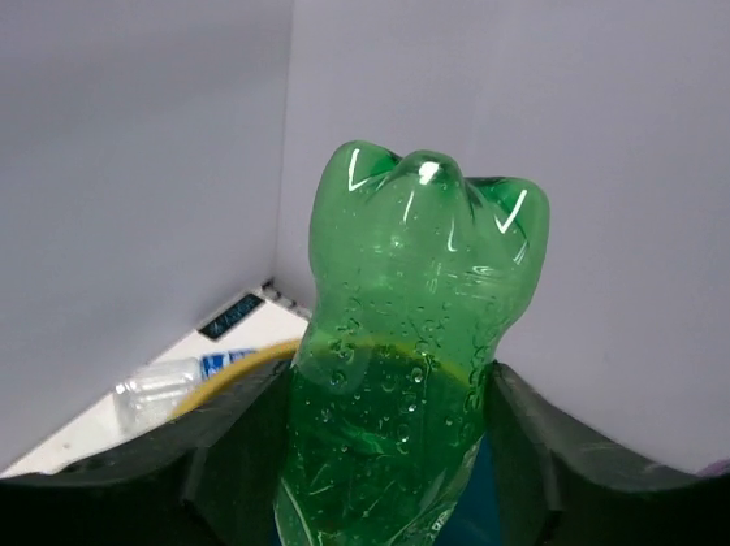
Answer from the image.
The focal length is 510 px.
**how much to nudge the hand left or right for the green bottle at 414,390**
Right 0.7 cm.

